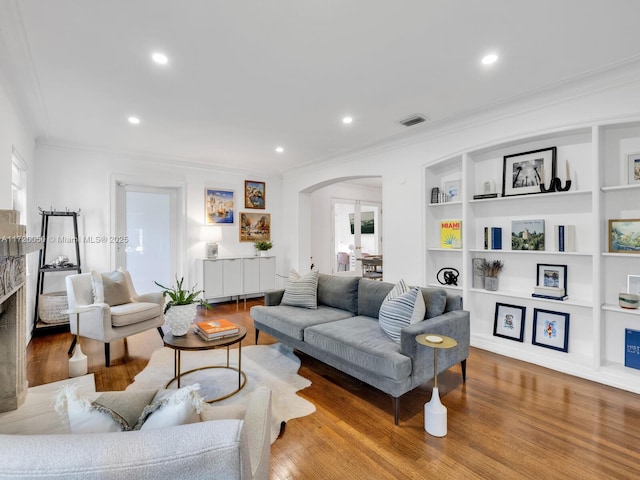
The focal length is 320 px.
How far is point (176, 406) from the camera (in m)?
0.957
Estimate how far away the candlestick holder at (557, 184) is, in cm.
317.2
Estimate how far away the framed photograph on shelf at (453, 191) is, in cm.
410.2
